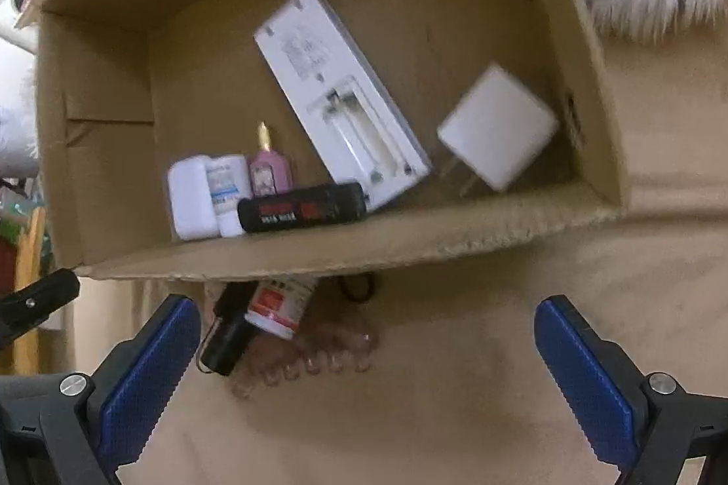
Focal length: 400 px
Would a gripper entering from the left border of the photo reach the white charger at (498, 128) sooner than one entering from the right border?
no
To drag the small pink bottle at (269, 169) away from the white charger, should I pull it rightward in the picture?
no
